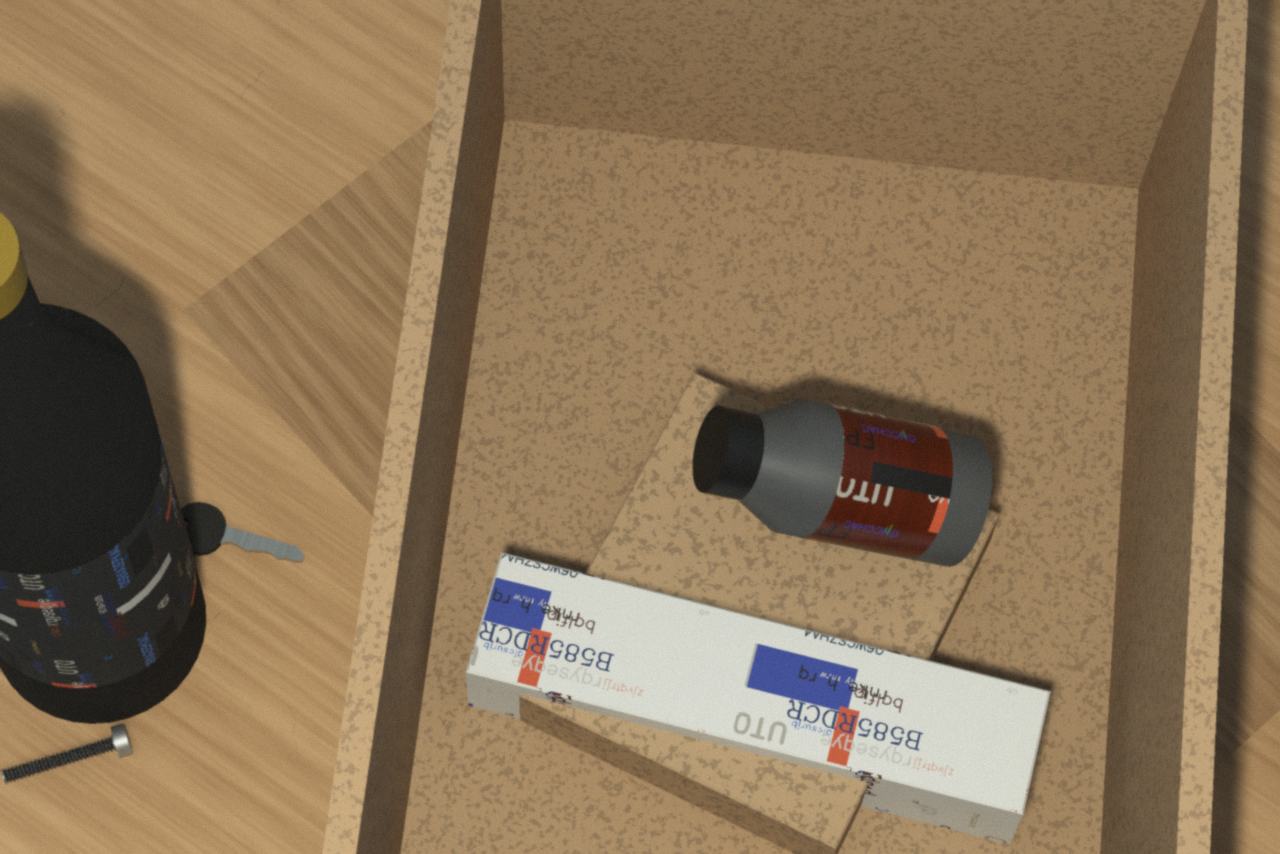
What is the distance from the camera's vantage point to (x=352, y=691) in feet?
3.307

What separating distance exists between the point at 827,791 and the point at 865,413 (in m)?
0.129

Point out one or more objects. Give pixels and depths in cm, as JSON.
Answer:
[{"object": "bolt", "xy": [73, 755], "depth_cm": 116.7}, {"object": "box", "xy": [764, 692], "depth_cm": 114.7}]

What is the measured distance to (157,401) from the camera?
122.8cm

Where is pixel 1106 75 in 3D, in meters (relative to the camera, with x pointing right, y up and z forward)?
(0.165, 0.124, 1.192)

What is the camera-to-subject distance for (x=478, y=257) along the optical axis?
121.7 cm

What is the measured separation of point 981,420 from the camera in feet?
4.033

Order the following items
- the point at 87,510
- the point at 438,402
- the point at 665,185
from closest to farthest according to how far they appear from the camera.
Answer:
the point at 87,510, the point at 438,402, the point at 665,185

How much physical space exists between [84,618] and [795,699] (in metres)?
0.242

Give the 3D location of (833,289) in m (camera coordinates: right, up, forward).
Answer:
(0.072, 0.051, 1.248)

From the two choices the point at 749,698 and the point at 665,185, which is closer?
the point at 749,698

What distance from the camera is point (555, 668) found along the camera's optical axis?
3.767ft

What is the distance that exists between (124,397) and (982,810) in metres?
0.331

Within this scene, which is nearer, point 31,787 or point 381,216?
point 31,787

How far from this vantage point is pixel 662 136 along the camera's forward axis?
127.1 cm

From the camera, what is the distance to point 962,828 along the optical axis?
1.164 metres

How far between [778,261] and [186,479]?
23.3 cm

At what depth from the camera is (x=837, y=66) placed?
3.961 ft
